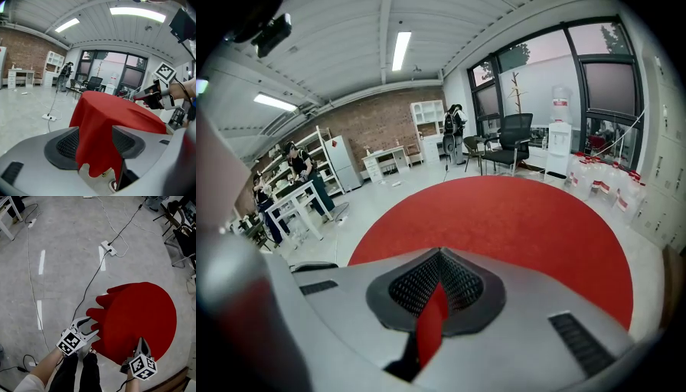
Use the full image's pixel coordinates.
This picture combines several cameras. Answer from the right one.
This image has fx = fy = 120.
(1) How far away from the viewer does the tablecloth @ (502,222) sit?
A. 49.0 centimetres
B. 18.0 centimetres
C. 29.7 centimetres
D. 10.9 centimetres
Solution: B
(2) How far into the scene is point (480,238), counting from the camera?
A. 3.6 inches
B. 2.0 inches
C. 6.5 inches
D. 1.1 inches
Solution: C
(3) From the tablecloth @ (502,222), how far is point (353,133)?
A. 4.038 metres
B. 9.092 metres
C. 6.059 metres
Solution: A
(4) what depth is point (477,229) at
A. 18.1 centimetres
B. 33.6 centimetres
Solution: A
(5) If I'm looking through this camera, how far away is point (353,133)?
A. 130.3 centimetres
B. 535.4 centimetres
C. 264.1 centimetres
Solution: C
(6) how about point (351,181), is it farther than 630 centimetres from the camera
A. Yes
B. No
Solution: B
